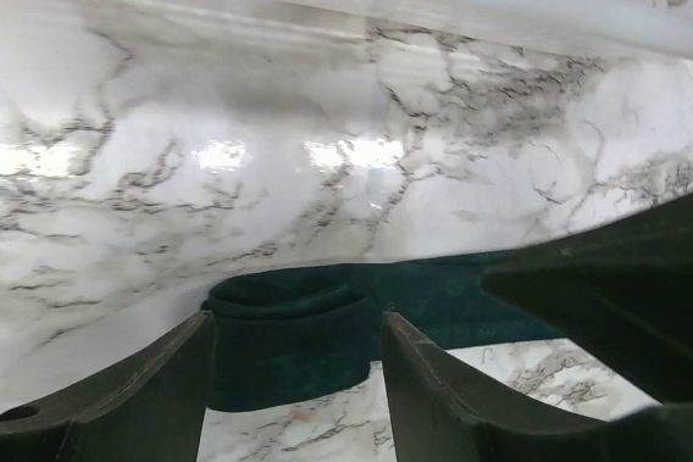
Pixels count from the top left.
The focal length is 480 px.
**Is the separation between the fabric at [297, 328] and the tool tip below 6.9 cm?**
yes

